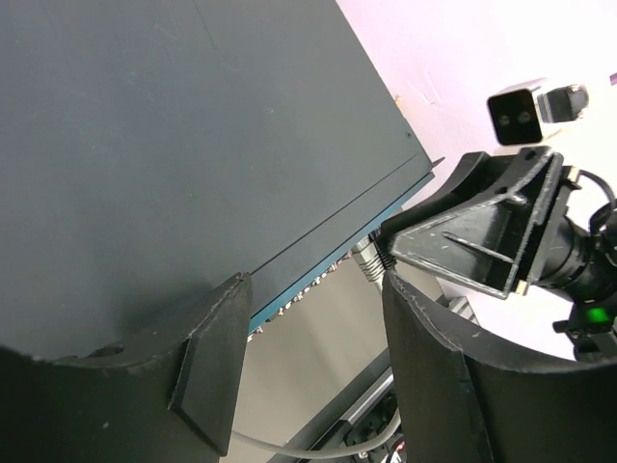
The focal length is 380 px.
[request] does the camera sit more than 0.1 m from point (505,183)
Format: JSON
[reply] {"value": true}
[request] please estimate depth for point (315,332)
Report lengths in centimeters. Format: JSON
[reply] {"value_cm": 56.2}
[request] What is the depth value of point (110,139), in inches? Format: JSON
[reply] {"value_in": 6.0}
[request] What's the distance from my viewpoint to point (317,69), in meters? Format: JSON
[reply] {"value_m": 0.228}
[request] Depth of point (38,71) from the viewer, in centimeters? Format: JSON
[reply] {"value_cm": 14.3}
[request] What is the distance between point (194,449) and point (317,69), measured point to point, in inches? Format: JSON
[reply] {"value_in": 8.2}
